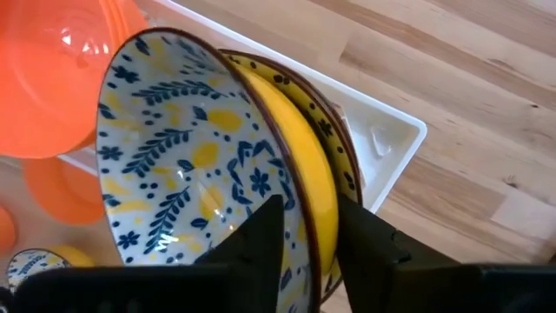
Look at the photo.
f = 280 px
**how much further does the gripper need to advance to be level with the top orange bowl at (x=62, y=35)
I need it in cm.**
About 9.0 cm along the axis.

**In the wrist view, how should the gripper be shifted to sit in line with the top orange bowl in cm?**
Shift 14.6 cm to the left and 6.5 cm up.

